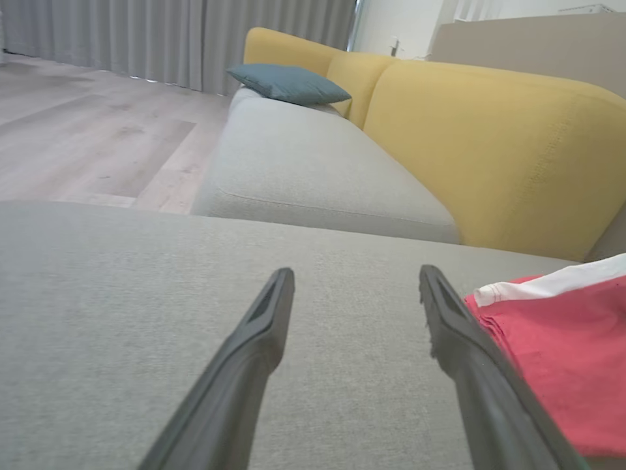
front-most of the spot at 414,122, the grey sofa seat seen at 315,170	the grey sofa seat seen at 315,170
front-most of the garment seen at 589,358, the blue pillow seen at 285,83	the garment
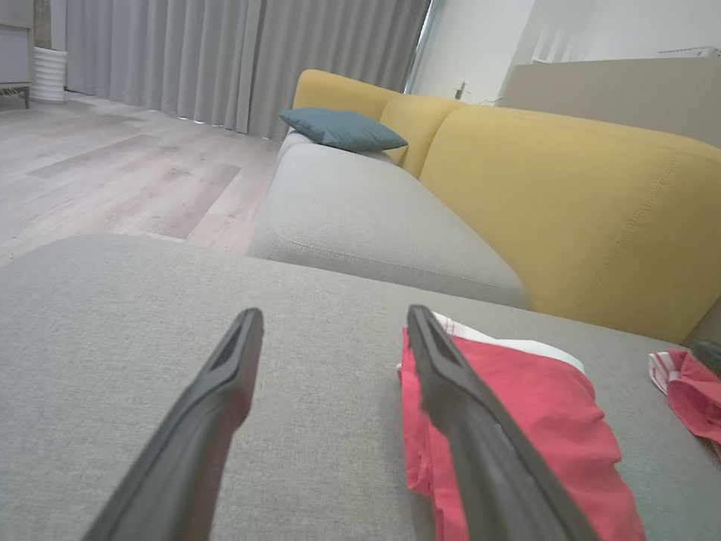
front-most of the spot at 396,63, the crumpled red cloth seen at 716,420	the crumpled red cloth seen at 716,420
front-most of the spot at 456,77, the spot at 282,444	the spot at 282,444
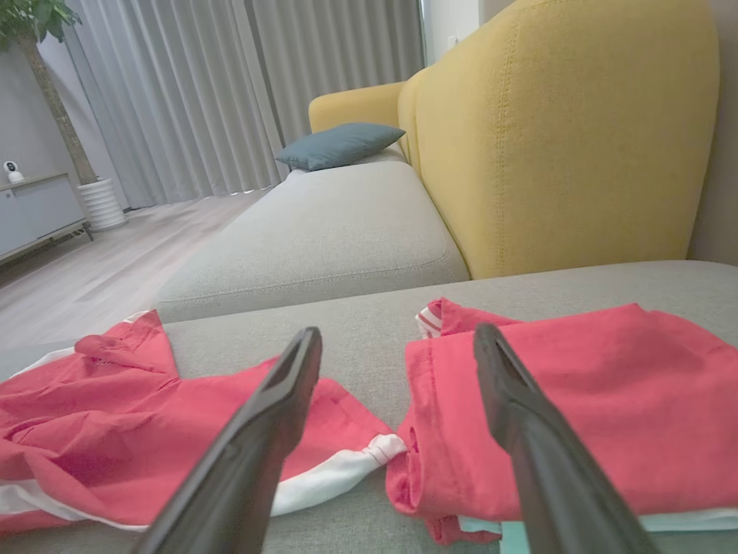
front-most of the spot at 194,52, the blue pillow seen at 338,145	the blue pillow seen at 338,145
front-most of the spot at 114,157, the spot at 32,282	the spot at 32,282
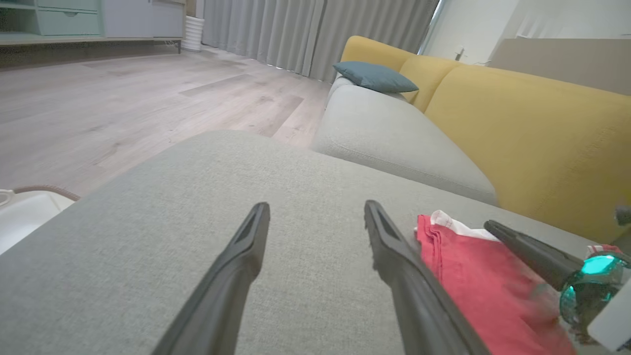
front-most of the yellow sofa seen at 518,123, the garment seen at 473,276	the garment
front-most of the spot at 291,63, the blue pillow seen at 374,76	the blue pillow seen at 374,76
